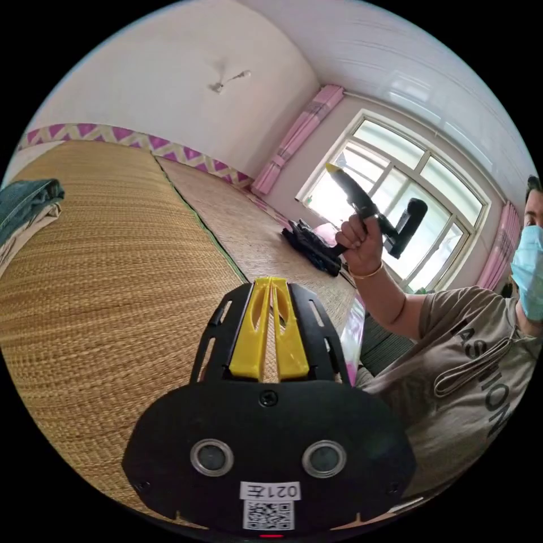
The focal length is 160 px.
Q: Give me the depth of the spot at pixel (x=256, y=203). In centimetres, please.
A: 176.1cm
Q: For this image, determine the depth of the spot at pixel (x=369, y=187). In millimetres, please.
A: 1772mm
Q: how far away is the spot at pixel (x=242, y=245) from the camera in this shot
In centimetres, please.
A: 63.5cm
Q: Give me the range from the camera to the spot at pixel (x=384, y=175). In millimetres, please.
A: 1597mm
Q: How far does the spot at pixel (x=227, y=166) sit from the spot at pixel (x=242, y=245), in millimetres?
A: 2069mm
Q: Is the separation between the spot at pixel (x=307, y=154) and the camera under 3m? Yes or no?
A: Yes
